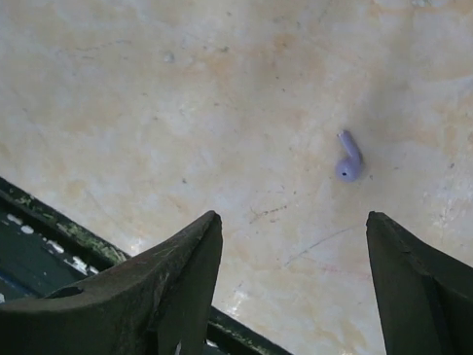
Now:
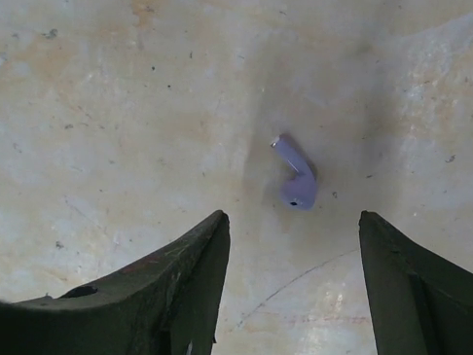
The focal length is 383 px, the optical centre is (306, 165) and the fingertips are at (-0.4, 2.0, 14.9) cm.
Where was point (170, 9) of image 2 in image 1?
[296, 46]
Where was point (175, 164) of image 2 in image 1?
[274, 139]
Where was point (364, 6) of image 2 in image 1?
[408, 61]
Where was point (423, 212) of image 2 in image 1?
[429, 200]
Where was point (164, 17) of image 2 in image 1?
[292, 50]
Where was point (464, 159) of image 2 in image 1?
[460, 167]
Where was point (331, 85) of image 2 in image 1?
[381, 104]
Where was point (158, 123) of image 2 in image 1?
[271, 111]
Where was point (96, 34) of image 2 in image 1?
[250, 53]
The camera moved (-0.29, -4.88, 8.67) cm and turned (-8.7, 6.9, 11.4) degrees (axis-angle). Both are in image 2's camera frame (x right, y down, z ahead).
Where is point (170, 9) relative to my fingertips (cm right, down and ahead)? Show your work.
Same point in image 1: (296, 46)
Lens distortion: small
Corrected for the turn = (296, 46) rotated by (8.7, -6.9, -11.4) degrees = (216, -14)
Shift in x = 216 - 170 = 46 px
Pixels from centre = 216 - 306 = -90 px
Depth = (focal length * move right - pixels from centre * move ahead) / shift = (383 * (-0.29) - (-90) * 8.67) / 46 = (-111.07 - (-780.3)) / 46 = 669.23 / 46 = 14.5 cm
Right of the camera = (x - centre x) * depth / focal length = (170 - 306) * 14.5 / 383 = -5.1 cm
Down from the camera = (y - centre y) * depth / focal length = (9 - 165) * 14.5 / 383 = -5.9 cm
From the fingertips = (right, down, depth) - fingertips = (-5.1, -5.9, 14.5) - (-0.4, 2.0, 14.9) = (-4.7, -7.9, -0.4) cm
Would closing now pinch that exact spot? no
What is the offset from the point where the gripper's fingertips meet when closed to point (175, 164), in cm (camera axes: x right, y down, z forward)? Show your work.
Same point in image 1: (274, 139)
Lens distortion: small
Corrected for the turn = (274, 139) rotated by (8.7, -6.9, -11.4) degrees = (215, 91)
Shift in y = 91 - 164 = -73 px
Pixels from centre = 91 - 165 = -74 px
Depth = (focal length * move down - pixels from centre * move ahead) / shift = (383 * (-4.88) - (-74) * 8.67) / (-73) = (-1869.04 - (-641.58)) / (-73) = -1227.46 / (-73) = 16.8 cm
Right of the camera = (x - centre x) * depth / focal length = (175 - 306) * 16.8 / 383 = -5.7 cm
Down from the camera = (y - centre y) * depth / focal length = (164 - 165) * 16.8 / 383 = 0.0 cm
From the fingertips = (right, down, depth) - fingertips = (-5.7, 0.0, 16.8) - (-0.4, 2.0, 14.9) = (-5.3, -2.0, 1.9) cm
Would closing now pinch that exact spot? no
